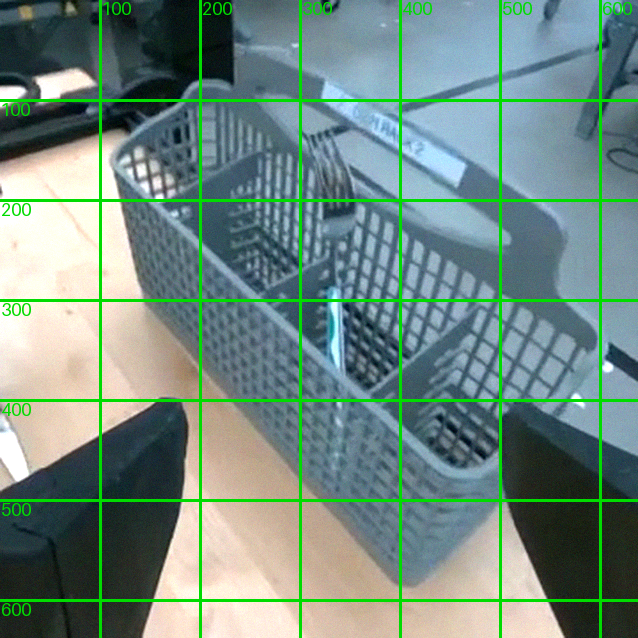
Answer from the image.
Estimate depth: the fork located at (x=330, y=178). 13.1 inches
